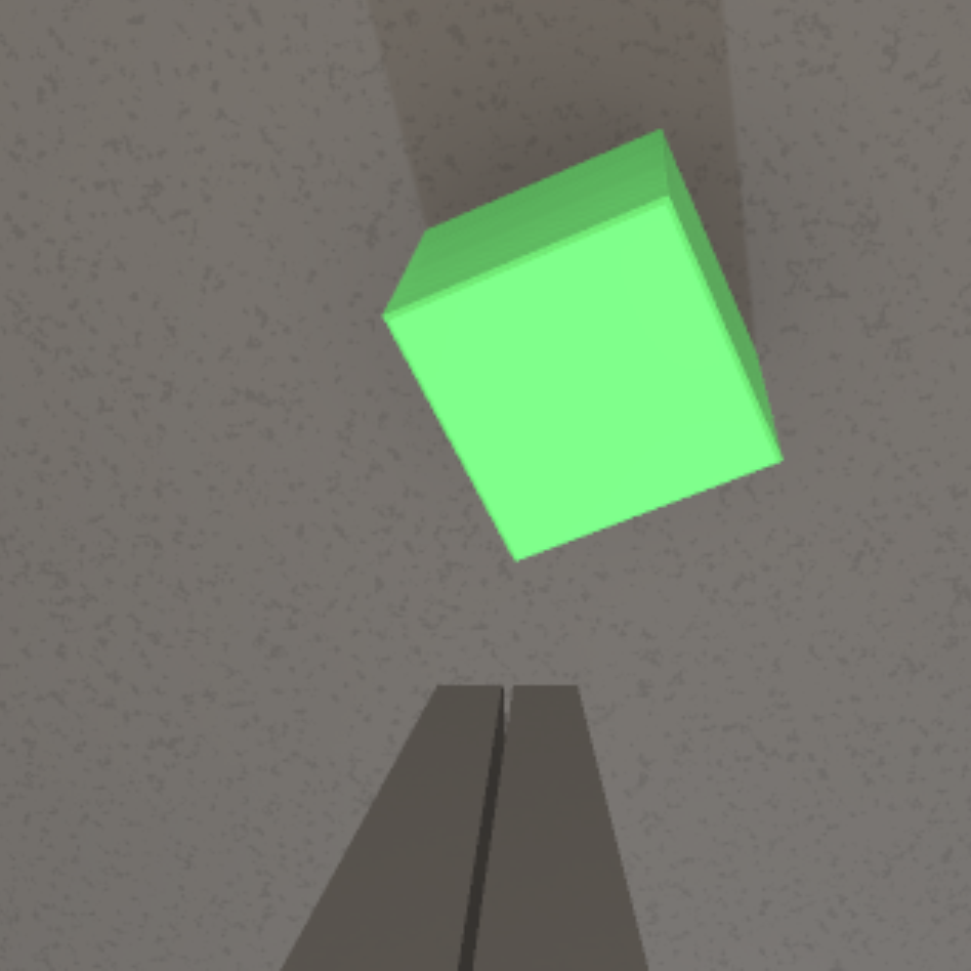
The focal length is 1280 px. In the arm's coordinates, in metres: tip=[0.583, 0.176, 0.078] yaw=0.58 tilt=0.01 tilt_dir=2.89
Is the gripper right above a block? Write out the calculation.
Block: at (585, 348)
Where the gripper would land: (553, 408)
Gap right in the image ≈ 0.005 m
Gap up in the image ≈ 0.010 m
Image right, in the arm's axes = (cos(yaw), sin(yaw)) = (cos(0.58), sin(0.58)) = (0.836, 0.548)
Image up, in the arm's axes = (-sin(yaw), cos(yaw)) = (-0.548, 0.836)
Move = gap right × image right + gap up × image up = 0.005 × (0.836, 0.548) + 0.010 × (-0.548, 0.836) = (-0.001, 0.011) m
New position = tip + move = (0.583, 0.176) + (-0.001, 0.011) = (0.582, 0.187) m
Length of the move = √((-0.001)² + 0.011²) = 0.011 m
Lined up (within 0.02 m)? 0.011 < 0.02, so yes
